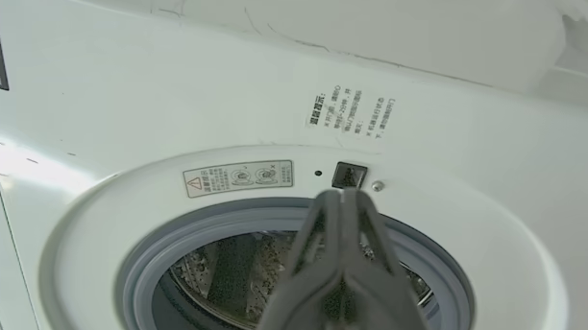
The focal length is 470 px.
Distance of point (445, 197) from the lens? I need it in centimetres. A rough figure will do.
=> 34 centimetres
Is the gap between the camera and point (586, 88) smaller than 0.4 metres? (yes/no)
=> Yes
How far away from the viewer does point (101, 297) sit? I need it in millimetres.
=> 457 millimetres
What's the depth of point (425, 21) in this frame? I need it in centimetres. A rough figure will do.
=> 33 centimetres
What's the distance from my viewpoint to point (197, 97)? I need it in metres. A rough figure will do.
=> 0.29 metres
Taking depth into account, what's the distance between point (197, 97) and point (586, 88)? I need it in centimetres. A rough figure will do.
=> 25 centimetres
